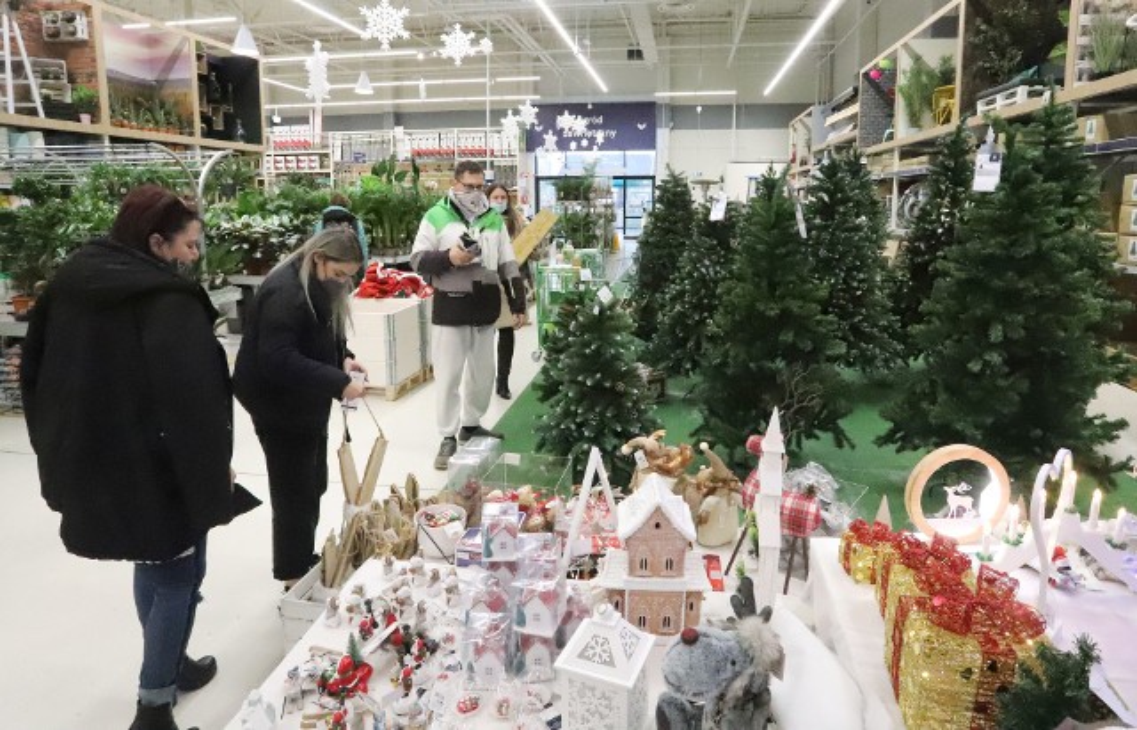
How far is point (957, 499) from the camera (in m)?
2.31
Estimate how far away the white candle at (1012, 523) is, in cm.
194.2
